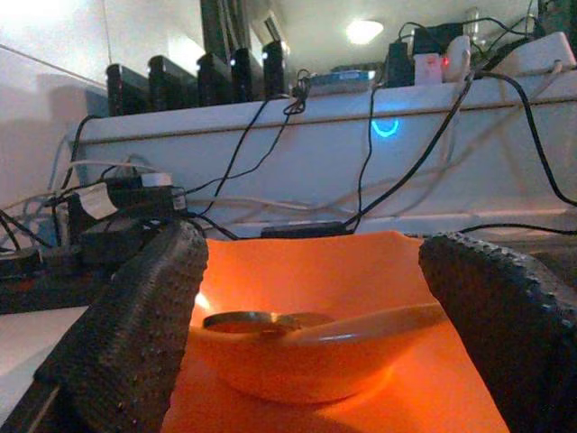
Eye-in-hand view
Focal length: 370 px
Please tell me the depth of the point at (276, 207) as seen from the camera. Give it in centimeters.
60.2
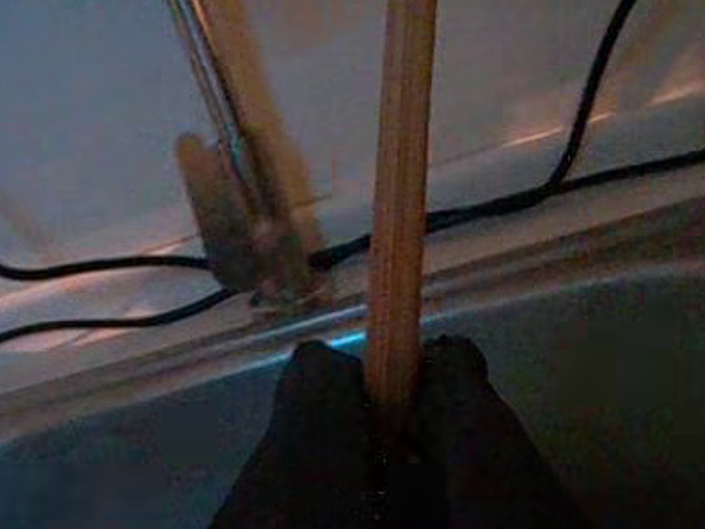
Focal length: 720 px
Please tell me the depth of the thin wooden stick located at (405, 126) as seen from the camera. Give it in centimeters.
9.4
